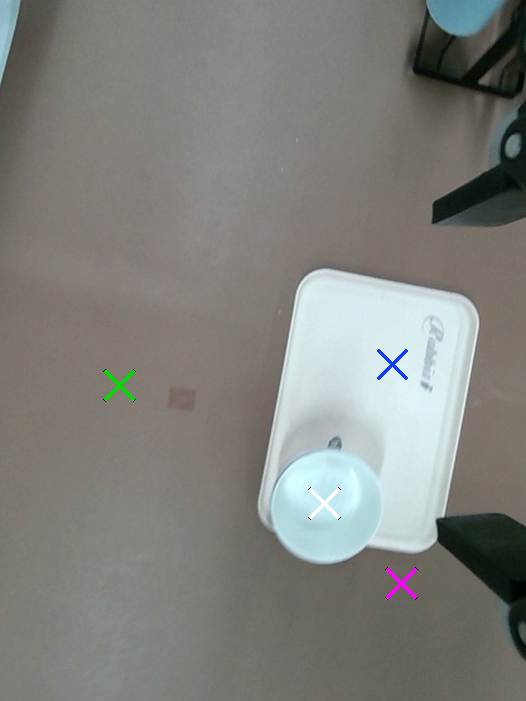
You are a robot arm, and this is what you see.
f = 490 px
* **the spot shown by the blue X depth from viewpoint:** 572 millimetres
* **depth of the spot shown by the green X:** 549 millimetres
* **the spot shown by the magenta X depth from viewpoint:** 585 millimetres
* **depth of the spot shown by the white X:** 557 millimetres
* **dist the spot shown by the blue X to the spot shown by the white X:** 177 millimetres
